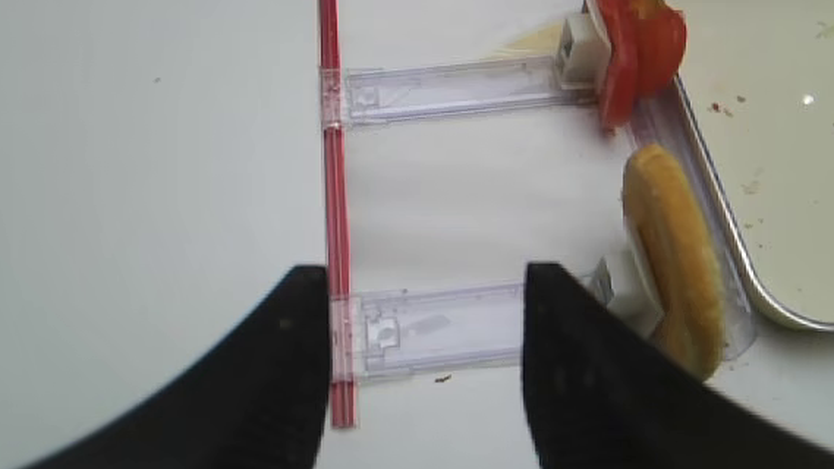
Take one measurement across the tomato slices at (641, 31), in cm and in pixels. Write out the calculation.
Actual size ~ 3.7 cm
Edges: (607, 34), (685, 28)
Size in the image = sqrt((685 - 607)**2 + (34 - 28)**2) = 78 px
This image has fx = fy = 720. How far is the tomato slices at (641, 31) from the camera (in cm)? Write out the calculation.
Distance from the camera = focal length * actual size / size in the image = 720 * 3.7 / 78 = 34.2 cm
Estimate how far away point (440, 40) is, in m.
0.426
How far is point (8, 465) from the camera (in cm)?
30.5
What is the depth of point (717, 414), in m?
0.073
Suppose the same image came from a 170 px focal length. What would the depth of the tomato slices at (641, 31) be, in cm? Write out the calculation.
Distance from the camera = focal length * actual size / size in the image = 170 * 3.7 / 78 = 8.1 cm
